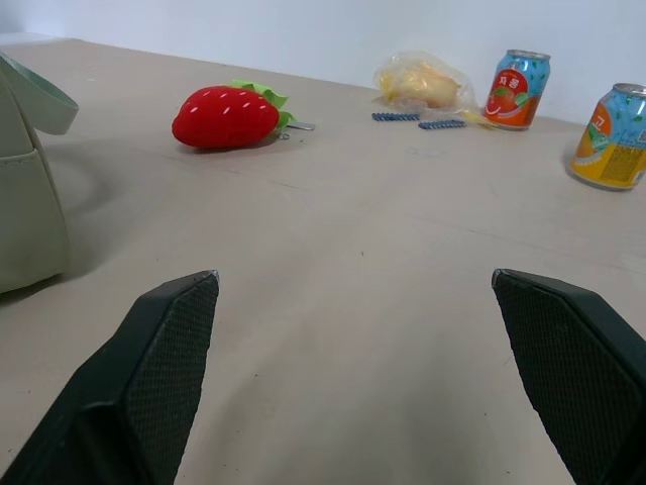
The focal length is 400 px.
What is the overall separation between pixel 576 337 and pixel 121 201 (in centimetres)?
29.1

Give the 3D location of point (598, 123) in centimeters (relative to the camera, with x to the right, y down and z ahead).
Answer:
(25.9, -11.0, 36.5)

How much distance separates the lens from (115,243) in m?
0.242

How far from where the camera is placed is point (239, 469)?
0.450 feet

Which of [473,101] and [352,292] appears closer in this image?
[352,292]

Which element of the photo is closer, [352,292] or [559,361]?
[559,361]

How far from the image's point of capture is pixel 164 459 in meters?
0.066

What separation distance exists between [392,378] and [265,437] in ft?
0.186

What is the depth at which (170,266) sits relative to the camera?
0.228 meters

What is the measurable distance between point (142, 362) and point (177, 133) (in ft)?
1.098

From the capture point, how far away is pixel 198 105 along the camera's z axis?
357 millimetres

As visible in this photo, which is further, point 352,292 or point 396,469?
point 352,292

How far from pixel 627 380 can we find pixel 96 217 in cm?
28.5

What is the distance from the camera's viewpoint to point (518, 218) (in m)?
0.301

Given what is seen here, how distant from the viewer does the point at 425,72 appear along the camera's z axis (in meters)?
0.522

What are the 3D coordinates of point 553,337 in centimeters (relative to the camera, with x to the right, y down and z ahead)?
(4.6, 1.8, 7.7)

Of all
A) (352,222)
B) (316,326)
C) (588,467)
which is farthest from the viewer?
(352,222)

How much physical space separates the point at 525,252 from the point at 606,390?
221mm

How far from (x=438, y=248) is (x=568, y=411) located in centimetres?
19.3

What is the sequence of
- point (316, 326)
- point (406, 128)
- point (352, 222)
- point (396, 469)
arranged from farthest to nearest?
point (406, 128) → point (352, 222) → point (316, 326) → point (396, 469)

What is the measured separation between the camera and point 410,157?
0.392 metres

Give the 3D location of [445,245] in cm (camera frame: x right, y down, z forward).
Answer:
(8.5, 0.1, 26.5)

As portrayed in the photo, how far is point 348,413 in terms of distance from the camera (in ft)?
0.512
